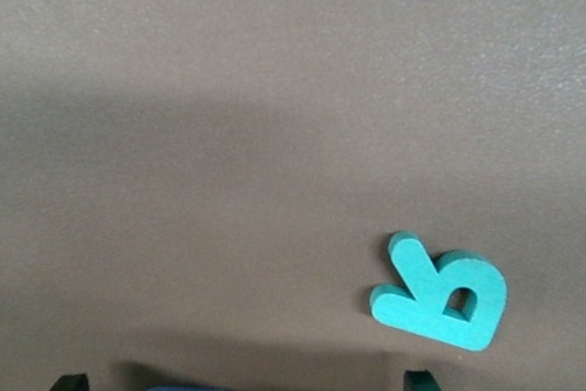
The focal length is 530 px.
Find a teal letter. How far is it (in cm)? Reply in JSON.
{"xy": [441, 297], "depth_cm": 14.3}
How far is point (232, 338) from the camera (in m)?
0.157
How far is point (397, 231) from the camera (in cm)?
14.9
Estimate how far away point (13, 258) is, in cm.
15.7
